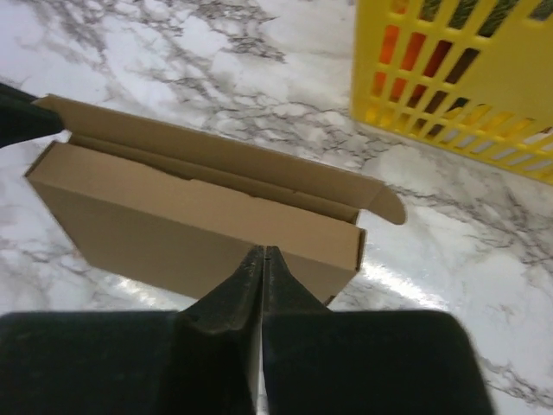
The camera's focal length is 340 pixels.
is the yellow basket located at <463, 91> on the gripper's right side Yes.
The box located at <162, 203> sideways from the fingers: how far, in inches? 2.4 in to the left.
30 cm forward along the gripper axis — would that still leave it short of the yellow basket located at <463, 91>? No.
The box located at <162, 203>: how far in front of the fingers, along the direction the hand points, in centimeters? ~4.7 cm.
